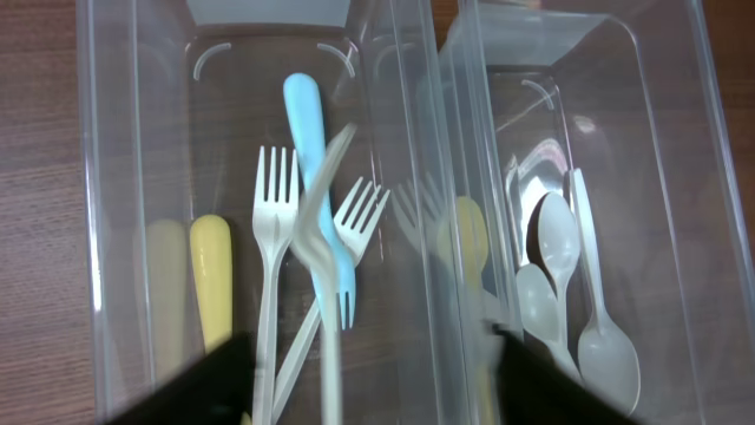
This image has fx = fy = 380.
Q: How far apart sideways are the gripper tips and the container seen at (x=580, y=89), and in what direction? Roughly is fine.
A: right: 157 millimetres
Q: How far in front of the end effector tip, along its axis, is the container seen at (x=580, y=89)? Roughly is fine.
A: 235 millimetres
Q: How far would the fingers have to move in a straight line to touch the white spoon seen at (x=538, y=301)? Roughly is fine.
A: 201 millimetres
Q: in gripper frame, up/down to the container seen at (x=580, y=89)? Roughly is fine.
A: up: 29 millimetres
Q: For alignment with the white plastic fork seen at (x=274, y=216), would you move the gripper left or right?
A: left
Q: The white plastic fork seen at (x=274, y=216): how far in front of the fingers, along the direction the hand points? Roughly is fine.
A: 140 millimetres
